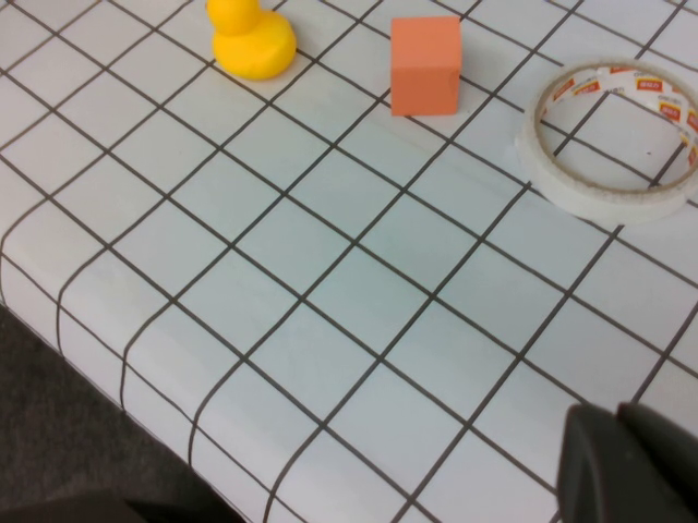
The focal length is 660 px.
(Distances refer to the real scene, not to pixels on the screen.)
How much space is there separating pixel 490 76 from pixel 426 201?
0.091 metres

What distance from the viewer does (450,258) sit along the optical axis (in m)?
0.321

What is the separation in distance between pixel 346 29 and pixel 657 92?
0.177m

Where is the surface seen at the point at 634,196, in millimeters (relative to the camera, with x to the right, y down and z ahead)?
(137, -34, 310)

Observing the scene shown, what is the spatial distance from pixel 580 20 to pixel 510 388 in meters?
0.231

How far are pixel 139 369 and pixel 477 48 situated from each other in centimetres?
25.7

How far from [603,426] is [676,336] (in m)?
0.224

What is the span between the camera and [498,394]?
0.289 meters

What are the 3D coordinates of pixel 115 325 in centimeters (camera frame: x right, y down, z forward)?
(-10.7, 2.7, 31.5)

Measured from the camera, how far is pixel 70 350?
1.087 ft

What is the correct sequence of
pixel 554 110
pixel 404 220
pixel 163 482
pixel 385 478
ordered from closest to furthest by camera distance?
pixel 385 478 → pixel 404 220 → pixel 554 110 → pixel 163 482

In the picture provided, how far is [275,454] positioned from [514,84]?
238 mm

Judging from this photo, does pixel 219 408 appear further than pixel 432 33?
No

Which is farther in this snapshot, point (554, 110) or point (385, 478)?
point (554, 110)

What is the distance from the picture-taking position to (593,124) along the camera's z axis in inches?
13.90

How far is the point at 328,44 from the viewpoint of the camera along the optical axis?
392 millimetres

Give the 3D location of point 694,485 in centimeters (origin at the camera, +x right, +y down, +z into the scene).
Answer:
(4.5, 2.8, 8.5)

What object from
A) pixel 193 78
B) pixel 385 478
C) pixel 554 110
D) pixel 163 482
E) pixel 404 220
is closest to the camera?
pixel 385 478

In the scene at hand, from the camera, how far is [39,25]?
1.351 ft

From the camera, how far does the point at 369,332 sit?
306mm

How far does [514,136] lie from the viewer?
1.158ft

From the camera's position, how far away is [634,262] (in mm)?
315
